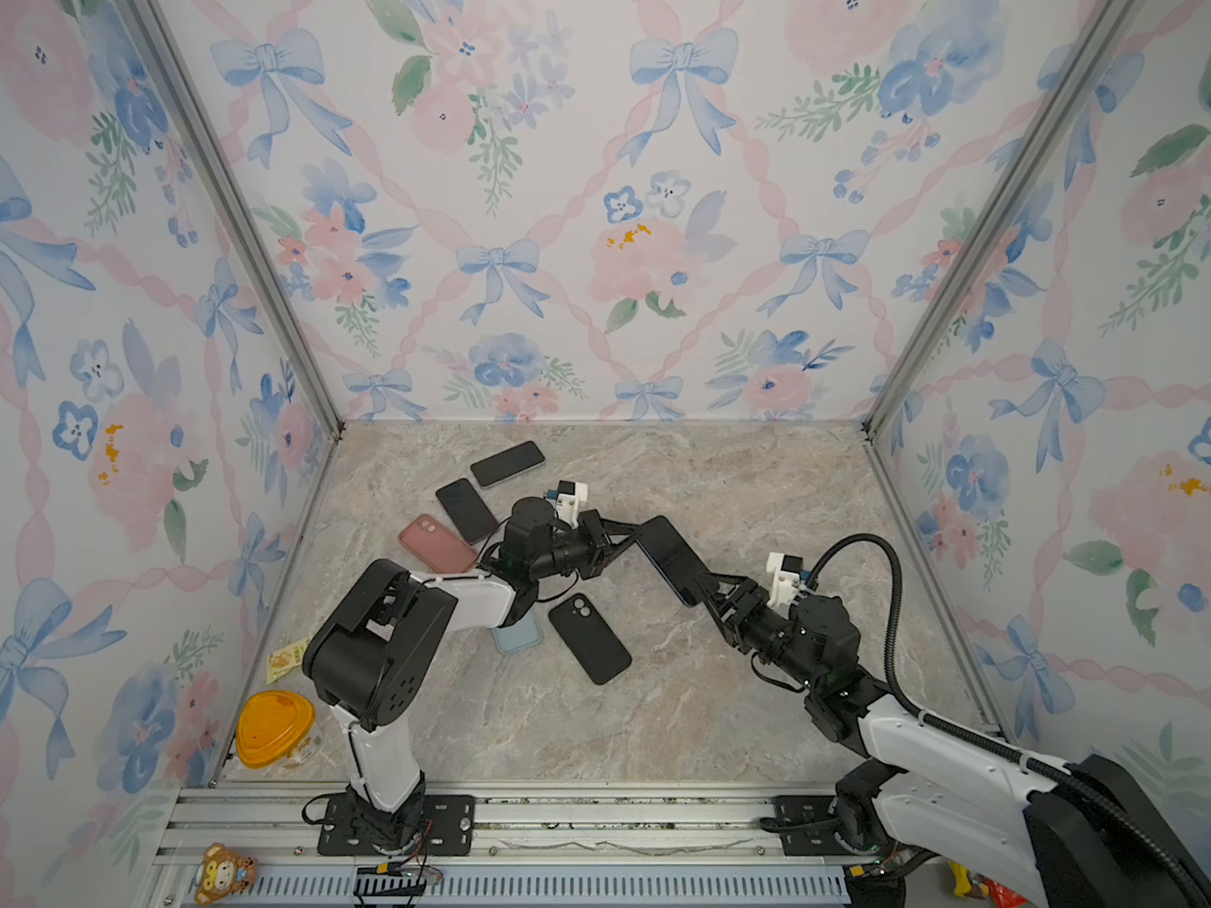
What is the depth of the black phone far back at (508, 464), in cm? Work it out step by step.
Opposite edges: (475, 477), (542, 450)
Actual size ~ 14.8 cm
Size in the image = sqrt((542 - 475)**2 + (477 - 450)**2) = 72 px
Focal length ~ 570 px
Distance from the camera = focal length * actual size / size in the image = 570 * 14.8 / 72 = 117.2 cm
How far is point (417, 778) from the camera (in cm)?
65.9
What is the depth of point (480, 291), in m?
1.024
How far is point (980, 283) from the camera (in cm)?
95.7
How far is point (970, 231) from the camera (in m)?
0.934
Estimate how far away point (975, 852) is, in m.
0.530
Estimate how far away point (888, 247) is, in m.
0.957
